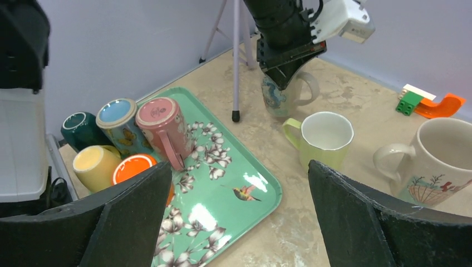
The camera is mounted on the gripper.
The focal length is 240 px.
Question: Would a gripper nudging the pink mug at column 161, row 122 straight to the image's vertical midline push it right or left?
Answer: Right

Question: Which horizontal direction in the image must a gripper holding the pale mug at column 282, row 101 go to deliver it to the pink mug at column 161, row 122, right or left?
Answer: Left

Question: If the photo is revealed on screen with a downward wipe, which of the orange mug at column 138, row 162 or the pale mug at column 282, row 101 shows up first?
Answer: The pale mug

Question: Which side of the orange mug at column 138, row 162, right or left from the camera's view, can a gripper come in from sideways with no risk of bumping the pale mug at column 282, row 101?
Answer: Left

